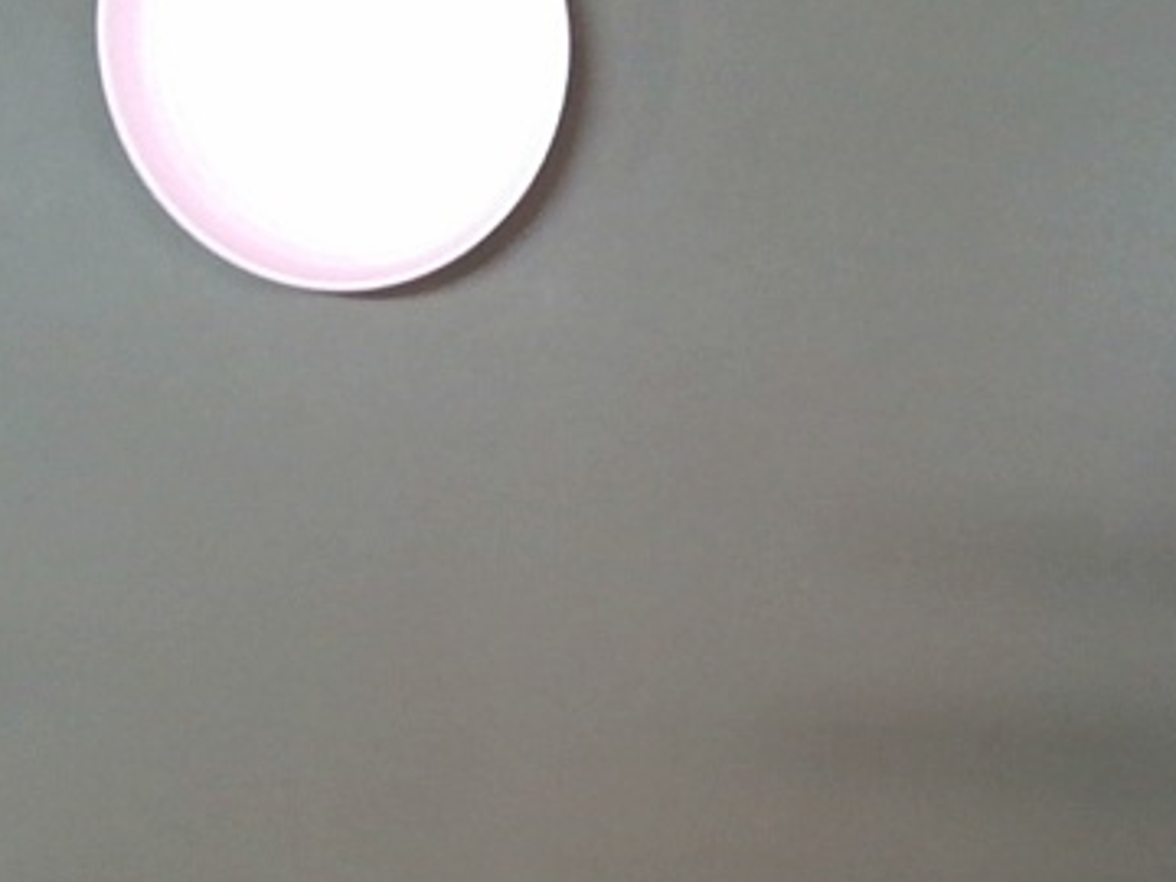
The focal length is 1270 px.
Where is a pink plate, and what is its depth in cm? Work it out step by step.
Pixel: (334, 17)
Edges: (99, 57), (566, 57)
Size in pixels = 566 - 99 = 467 px
Actual size: about 19.7 cm
Depth = focal length * actual size / size in pixels = 1270 * 19.7 / 467 = 53.6 cm
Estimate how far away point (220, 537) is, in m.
0.597
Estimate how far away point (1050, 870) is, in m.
0.619
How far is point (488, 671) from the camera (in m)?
0.607
